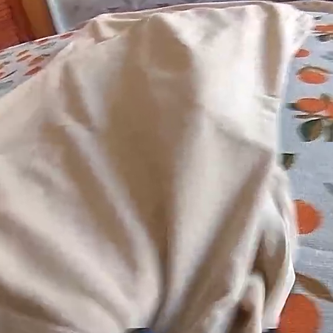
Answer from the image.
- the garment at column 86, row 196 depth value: 148 millimeters
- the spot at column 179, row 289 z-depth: 113 millimeters
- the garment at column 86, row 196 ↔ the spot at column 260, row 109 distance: 93 millimeters
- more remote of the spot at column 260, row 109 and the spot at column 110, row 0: the spot at column 110, row 0
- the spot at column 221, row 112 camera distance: 161 millimeters
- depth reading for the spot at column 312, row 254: 136 millimeters
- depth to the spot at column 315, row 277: 128 millimeters
